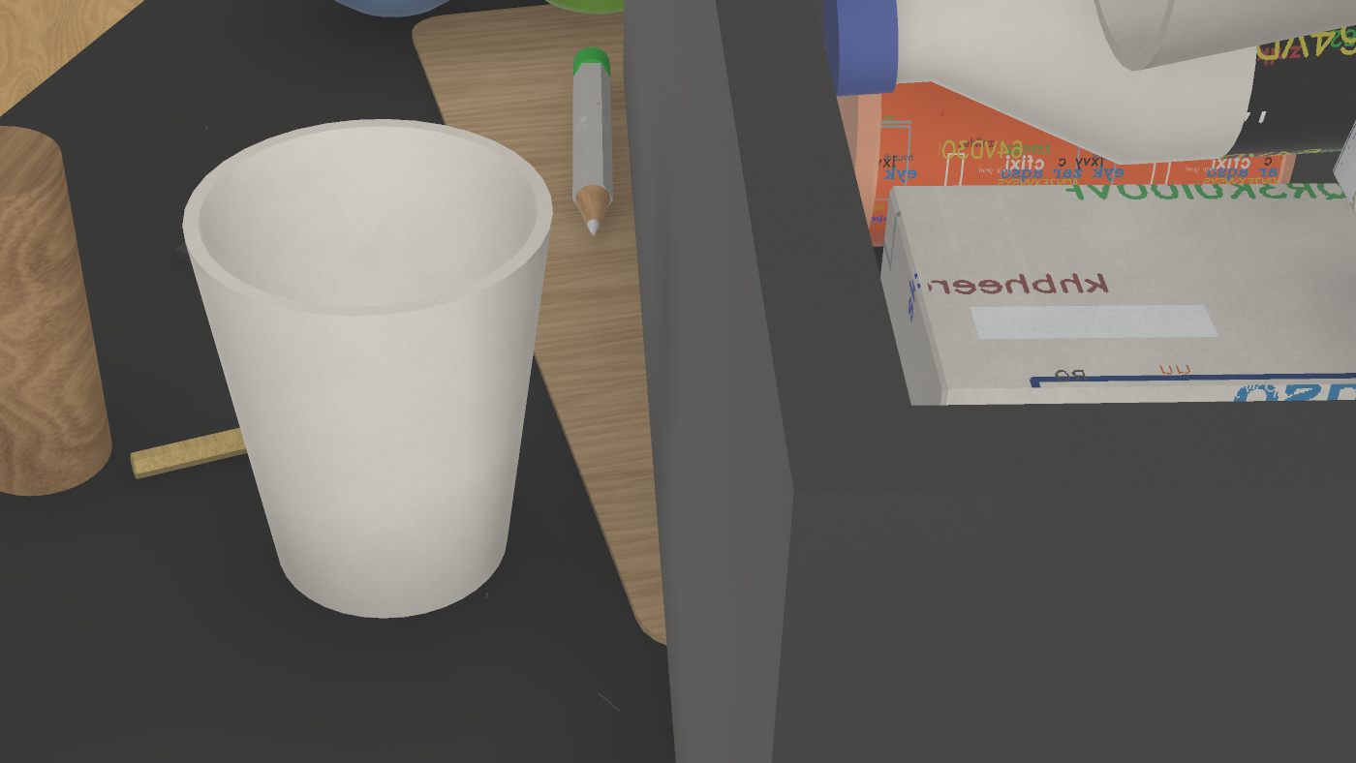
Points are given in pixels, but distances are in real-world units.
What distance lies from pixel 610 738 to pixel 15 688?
4.75 inches

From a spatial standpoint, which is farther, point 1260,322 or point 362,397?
point 362,397

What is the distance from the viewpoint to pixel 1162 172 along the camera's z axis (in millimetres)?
506

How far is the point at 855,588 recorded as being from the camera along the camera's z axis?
0.212m

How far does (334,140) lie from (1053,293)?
156 mm

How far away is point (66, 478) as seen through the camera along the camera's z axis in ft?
1.518

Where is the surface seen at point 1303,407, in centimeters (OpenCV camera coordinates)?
(6.6, 0.3, 21.7)

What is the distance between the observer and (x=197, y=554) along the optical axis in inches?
17.65

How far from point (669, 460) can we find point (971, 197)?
0.260 feet

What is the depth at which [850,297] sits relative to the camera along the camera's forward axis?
0.231m

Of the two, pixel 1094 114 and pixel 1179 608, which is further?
pixel 1094 114

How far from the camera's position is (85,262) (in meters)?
0.537

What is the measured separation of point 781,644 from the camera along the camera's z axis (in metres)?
0.217

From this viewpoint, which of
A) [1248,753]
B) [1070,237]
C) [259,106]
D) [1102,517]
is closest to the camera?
[1102,517]

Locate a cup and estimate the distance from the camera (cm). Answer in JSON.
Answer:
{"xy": [385, 387], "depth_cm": 38.7}

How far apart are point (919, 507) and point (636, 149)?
1.124 feet

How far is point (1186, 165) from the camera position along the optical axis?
50.6 centimetres

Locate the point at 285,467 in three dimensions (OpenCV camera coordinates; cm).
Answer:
(-7.8, 1.7, 40.9)
